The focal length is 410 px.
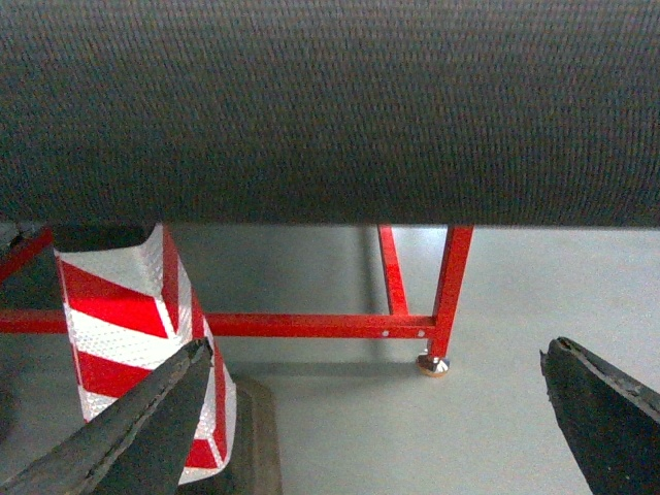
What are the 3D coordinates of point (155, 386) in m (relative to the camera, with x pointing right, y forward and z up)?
(-0.035, 0.080, -0.025)

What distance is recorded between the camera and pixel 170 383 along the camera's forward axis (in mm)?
81

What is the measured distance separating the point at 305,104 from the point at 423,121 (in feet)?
0.100

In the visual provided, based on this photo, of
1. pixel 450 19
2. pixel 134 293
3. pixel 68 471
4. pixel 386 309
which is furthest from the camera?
pixel 386 309

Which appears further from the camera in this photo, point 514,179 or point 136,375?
point 136,375

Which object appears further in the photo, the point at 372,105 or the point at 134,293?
the point at 134,293

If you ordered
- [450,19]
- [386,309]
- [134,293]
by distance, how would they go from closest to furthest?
[450,19], [134,293], [386,309]

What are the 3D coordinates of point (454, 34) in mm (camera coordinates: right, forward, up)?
(28, 99, 54)

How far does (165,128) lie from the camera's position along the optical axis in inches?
4.28

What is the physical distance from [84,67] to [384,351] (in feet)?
3.331

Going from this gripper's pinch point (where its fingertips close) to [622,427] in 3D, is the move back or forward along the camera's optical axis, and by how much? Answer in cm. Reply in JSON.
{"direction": "back", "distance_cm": 2.4}

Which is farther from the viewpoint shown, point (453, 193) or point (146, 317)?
point (146, 317)

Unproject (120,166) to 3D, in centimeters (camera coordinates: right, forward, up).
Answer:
(-6.1, 11.5, 2.5)

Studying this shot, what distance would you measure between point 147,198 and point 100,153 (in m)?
0.017

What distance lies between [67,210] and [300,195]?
0.072 metres

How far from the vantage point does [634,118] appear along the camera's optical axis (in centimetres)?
10.6

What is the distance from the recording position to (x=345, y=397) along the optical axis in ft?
3.059

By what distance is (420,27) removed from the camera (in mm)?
99

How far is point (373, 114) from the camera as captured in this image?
105 mm

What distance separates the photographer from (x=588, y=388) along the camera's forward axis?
0.085 metres

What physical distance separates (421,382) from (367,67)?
95.3cm

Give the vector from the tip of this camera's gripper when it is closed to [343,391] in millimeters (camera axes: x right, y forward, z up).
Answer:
(6, 846, -288)

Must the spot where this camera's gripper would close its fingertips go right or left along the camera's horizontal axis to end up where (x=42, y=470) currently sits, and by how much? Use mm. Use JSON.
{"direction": "left", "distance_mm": 53}

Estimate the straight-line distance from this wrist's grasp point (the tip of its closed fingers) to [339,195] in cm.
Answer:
4.4

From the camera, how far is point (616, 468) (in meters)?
0.079

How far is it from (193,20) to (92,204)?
0.062m

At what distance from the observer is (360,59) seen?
0.100m
